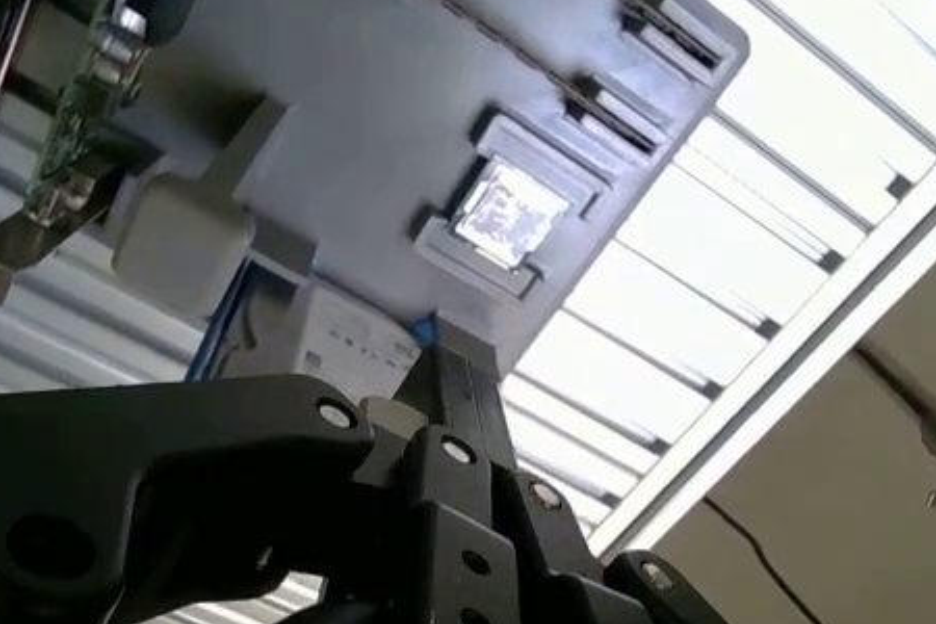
The square silver processor chip at pixel <512, 209> lies at roughly 33.2 centimetres from the camera.
A grasp on the square silver processor chip at pixel <512, 209> requires a jaw opening of about 3.5 centimetres.
